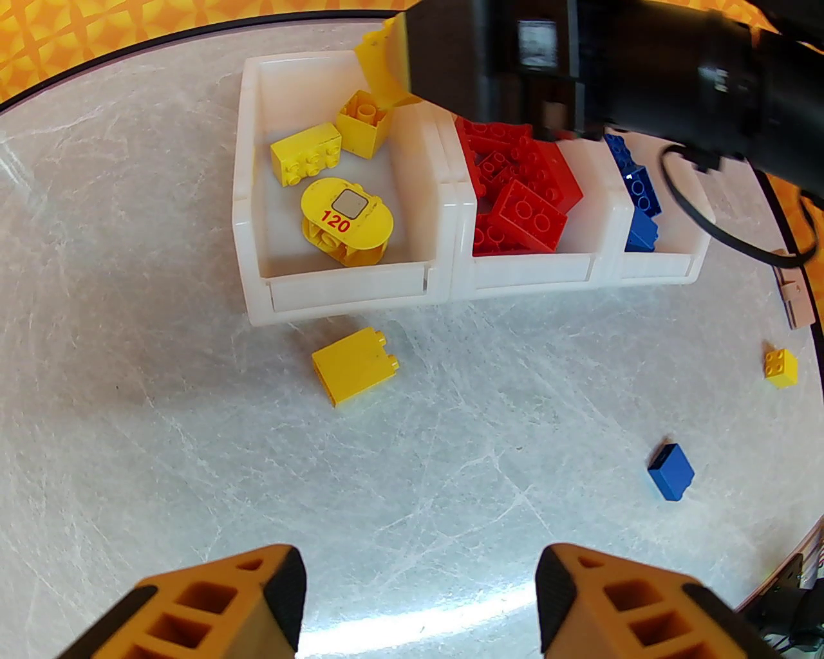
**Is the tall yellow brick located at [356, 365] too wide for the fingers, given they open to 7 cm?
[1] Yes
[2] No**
2

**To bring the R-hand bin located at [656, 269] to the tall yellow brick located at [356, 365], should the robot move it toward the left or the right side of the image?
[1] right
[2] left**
2

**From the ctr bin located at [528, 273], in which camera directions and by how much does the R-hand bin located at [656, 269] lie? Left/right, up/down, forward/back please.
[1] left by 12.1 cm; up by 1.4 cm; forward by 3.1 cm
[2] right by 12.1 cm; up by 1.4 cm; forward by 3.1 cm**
2

